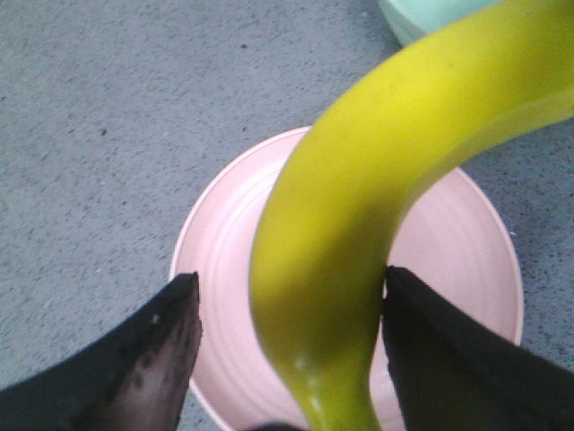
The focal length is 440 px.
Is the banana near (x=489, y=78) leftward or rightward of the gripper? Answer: Right
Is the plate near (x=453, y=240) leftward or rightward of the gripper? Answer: Right
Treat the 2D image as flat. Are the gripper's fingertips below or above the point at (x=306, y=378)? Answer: Above
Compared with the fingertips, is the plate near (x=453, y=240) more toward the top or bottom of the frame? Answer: Top
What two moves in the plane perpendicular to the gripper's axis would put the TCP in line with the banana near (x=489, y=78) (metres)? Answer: Right 0.048 m, up 0.061 m
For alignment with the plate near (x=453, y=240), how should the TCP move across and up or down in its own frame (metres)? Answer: Right 0.100 m, down 0.043 m
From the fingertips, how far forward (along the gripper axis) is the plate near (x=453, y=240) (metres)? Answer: 0.137 m
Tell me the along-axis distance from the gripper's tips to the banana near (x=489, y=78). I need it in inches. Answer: 0.4 in
